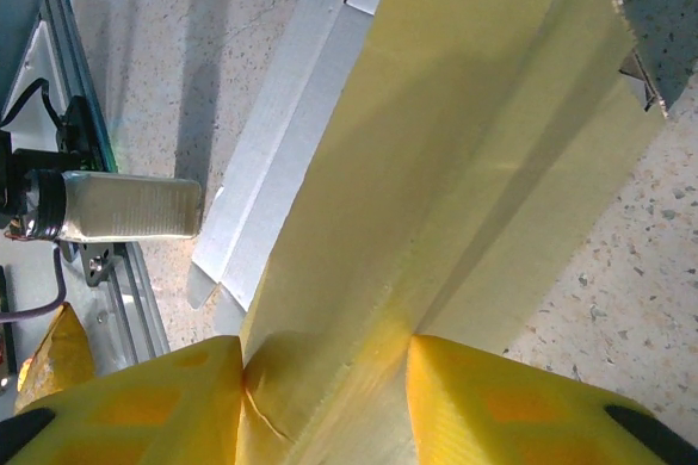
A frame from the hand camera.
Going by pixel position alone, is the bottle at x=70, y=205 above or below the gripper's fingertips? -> Above.
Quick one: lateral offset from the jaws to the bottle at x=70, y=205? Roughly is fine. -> 6 inches left.
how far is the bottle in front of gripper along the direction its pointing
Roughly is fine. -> 7 inches.
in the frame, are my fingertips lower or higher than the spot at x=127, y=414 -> Higher.
